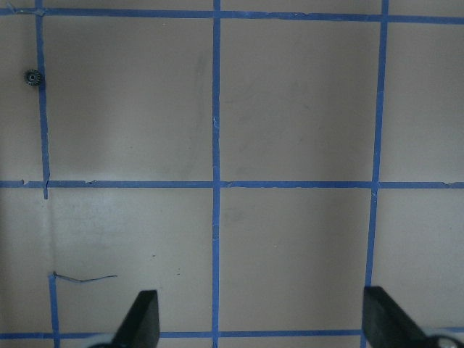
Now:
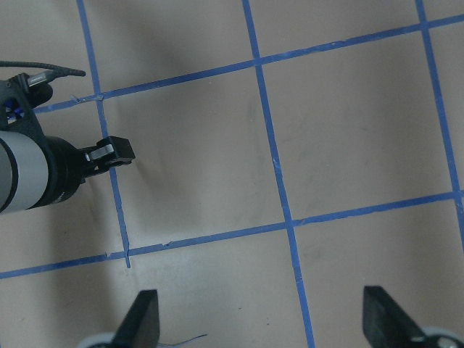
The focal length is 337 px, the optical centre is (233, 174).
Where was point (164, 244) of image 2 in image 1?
[87, 182]
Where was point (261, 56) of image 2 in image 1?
[221, 9]
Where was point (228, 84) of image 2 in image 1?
[182, 30]
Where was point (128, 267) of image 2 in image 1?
[45, 198]
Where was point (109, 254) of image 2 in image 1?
[26, 182]
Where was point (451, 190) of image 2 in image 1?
[370, 180]
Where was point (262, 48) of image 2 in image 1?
[224, 1]
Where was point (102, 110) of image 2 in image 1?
[41, 27]
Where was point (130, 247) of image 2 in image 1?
[51, 178]
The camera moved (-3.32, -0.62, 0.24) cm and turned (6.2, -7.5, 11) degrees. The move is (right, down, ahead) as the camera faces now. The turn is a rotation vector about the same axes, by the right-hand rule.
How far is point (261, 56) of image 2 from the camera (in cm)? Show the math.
In image 1: (221, 9)
Lens distortion: small
Corrected for the turn = (221, 9) rotated by (-6.2, 7.5, -11) degrees = (238, 53)
Disparity in x = 238 − 261 = -23 px
Pixels from centre = 238 − 233 = 5 px
Depth = (focal length × move right − pixels from centre × move ahead) ÷ disparity = (337 × (-3.32) − 5 × 0.24) ÷ (-23) = (-1118.84 − 1.2) ÷ (-23) = -1120.04 ÷ (-23) = 48.7 cm
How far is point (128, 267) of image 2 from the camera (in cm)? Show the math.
In image 1: (45, 198)
Lens distortion: small
Corrected for the turn = (45, 198) rotated by (-6.2, 7.5, -11) degrees = (107, 262)
Disparity in x = 107 − 128 = -21 px
Pixels from centre = 107 − 233 = -126 px
Depth = (focal length × move right − pixels from centre × move ahead) ÷ disparity = (337 × (-3.32) − (-126) × 0.24) ÷ (-21) = (-1118.84 − (-30.24)) ÷ (-21) = -1088.6 ÷ (-21) = 51.8 cm
